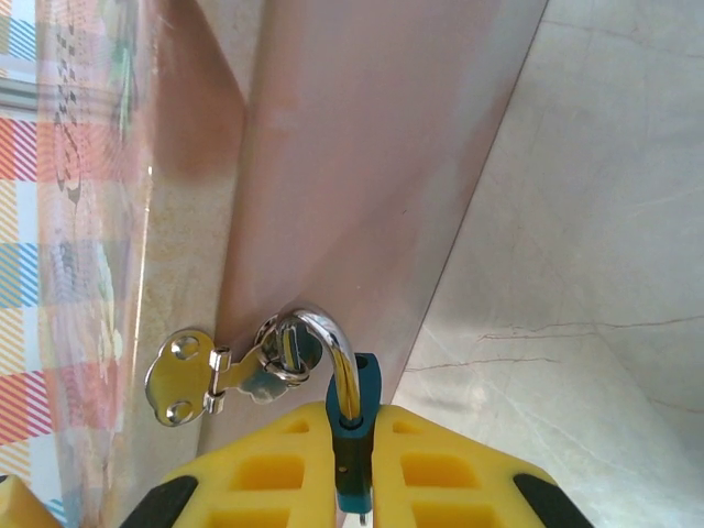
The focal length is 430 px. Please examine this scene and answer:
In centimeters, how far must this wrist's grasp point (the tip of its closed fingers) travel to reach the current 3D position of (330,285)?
3.2

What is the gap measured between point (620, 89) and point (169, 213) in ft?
0.310

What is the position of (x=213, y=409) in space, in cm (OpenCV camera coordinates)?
(-2.8, 3.0, 9.0)

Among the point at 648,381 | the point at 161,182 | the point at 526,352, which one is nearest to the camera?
the point at 161,182

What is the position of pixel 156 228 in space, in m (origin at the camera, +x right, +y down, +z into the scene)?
(-0.031, -0.006, 0.069)

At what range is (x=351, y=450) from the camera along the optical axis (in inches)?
3.36

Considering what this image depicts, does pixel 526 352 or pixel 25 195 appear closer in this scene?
pixel 526 352

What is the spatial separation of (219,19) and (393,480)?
70mm

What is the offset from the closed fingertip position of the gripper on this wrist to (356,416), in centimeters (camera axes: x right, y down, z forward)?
(0.1, -0.5, -0.7)

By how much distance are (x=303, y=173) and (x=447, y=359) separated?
7.7 cm

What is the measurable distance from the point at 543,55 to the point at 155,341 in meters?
0.108

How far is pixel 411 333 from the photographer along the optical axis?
5.33 inches

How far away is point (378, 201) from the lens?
0.320 feet

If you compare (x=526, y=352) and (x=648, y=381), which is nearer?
(x=648, y=381)

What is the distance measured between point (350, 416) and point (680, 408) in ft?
0.216

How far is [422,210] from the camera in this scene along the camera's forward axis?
0.360 feet

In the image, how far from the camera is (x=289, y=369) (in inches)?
3.69

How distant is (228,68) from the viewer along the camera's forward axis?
0.064 meters

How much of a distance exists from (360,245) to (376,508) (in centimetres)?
5.7

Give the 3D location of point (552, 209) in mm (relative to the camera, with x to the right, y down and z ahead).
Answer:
(50, -13, 104)

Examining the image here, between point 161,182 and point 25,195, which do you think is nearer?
point 161,182

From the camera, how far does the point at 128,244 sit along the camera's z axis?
7.3 cm

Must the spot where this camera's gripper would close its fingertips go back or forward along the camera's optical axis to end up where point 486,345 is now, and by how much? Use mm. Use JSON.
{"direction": "forward", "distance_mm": 26}

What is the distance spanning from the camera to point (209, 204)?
0.072 meters

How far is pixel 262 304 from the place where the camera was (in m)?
0.088

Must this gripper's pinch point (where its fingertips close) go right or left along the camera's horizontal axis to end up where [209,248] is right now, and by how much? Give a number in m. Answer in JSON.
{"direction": "left", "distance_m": 0.026}

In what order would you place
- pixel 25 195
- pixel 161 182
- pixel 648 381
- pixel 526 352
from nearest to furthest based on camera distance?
pixel 161 182 < pixel 648 381 < pixel 526 352 < pixel 25 195
